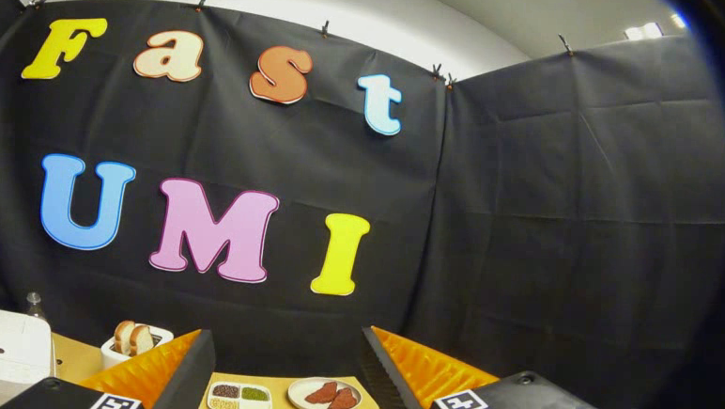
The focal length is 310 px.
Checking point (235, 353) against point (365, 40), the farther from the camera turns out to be point (365, 40).
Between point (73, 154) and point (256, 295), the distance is 30 inches.
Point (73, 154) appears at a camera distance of 22 inches.
